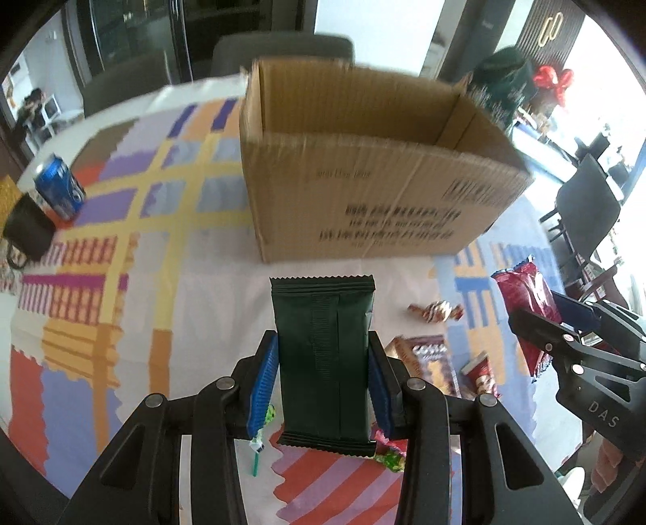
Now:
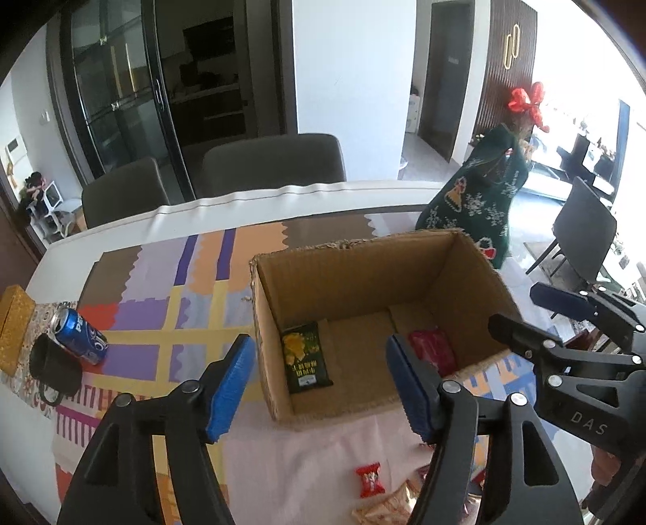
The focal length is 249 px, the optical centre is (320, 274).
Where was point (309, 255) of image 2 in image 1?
[312, 65]
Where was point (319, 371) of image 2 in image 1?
hidden
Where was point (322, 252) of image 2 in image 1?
[326, 68]
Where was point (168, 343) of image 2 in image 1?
[147, 183]
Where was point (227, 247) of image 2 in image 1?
[226, 110]
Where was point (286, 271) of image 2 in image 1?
[286, 80]
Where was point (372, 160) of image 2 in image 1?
hidden
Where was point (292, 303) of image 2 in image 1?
[286, 125]
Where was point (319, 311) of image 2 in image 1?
hidden
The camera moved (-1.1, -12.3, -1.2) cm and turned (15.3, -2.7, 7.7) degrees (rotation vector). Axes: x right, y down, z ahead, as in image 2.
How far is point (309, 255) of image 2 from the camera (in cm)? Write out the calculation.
Match in image 1: (312, 65)
Lens distortion: too large to triangulate
Estimated depth ≈ 22.9 cm
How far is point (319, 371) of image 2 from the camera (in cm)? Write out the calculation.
Match in image 1: hidden, so can't triangulate
Estimated depth ≈ 27.3 cm
